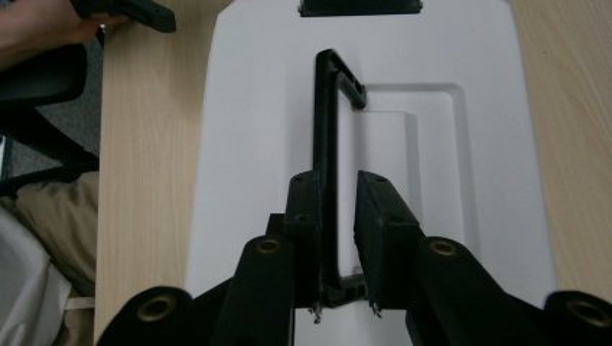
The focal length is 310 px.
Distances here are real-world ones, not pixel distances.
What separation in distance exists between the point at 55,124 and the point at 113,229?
1.09 m

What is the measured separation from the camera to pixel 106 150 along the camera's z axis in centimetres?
33.0

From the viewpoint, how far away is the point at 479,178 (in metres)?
0.16

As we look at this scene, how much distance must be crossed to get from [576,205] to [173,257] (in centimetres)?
37.9

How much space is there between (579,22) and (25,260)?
66.6cm

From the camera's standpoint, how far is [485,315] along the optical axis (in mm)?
50

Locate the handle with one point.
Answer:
[328,144]

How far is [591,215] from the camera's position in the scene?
11.13 inches

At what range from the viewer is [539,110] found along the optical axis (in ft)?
1.01

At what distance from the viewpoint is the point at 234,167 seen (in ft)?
0.53

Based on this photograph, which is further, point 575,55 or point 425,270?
point 575,55

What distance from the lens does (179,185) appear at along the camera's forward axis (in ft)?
1.04

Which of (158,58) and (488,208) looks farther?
(158,58)

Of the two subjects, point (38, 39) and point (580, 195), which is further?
point (38, 39)

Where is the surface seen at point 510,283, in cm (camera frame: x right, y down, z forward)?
(9.3, 5.0, 14.1)

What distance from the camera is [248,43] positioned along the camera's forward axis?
170mm

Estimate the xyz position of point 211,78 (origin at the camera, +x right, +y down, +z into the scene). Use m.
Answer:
(-0.051, -0.051, 0.170)

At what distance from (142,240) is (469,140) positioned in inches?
11.65
